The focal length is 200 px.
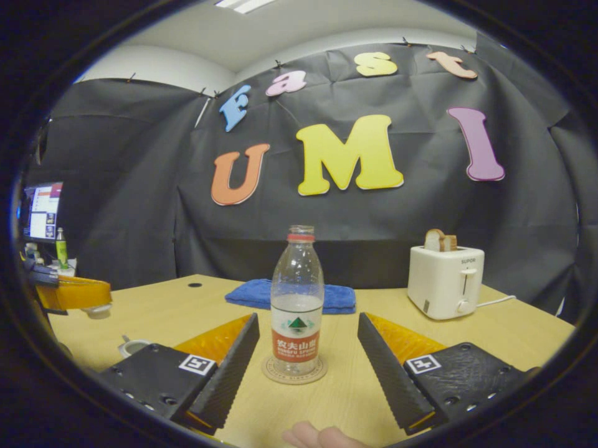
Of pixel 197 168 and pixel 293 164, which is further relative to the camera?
pixel 197 168

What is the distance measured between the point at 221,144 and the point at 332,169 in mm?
688

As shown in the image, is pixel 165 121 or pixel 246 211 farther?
pixel 165 121

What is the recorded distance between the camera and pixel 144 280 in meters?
0.825

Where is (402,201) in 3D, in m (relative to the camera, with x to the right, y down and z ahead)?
(0.295, -0.076, 0.518)

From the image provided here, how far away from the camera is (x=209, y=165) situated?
3.170 ft

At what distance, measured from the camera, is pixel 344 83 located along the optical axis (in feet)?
2.139

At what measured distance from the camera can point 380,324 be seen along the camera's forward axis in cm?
11.7

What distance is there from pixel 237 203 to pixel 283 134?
387mm

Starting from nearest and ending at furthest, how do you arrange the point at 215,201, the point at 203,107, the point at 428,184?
the point at 428,184 < the point at 215,201 < the point at 203,107

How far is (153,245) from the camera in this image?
3.010 feet

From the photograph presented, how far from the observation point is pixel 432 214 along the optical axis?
1.556 feet

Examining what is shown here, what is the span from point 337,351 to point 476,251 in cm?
33.0

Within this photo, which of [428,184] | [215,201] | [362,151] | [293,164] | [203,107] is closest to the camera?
[428,184]

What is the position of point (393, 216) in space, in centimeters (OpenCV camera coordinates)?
(27.0, -2.5, 52.8)

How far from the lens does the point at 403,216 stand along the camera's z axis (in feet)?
1.686

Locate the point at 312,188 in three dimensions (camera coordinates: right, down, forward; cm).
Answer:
(4.4, -13.6, 65.9)

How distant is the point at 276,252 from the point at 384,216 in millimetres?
396

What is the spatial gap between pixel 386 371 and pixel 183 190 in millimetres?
1266

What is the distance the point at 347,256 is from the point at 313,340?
41.9 centimetres

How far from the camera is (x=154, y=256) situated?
0.911m

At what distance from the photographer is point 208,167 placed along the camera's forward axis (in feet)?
3.178

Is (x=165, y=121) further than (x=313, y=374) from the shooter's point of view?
Yes
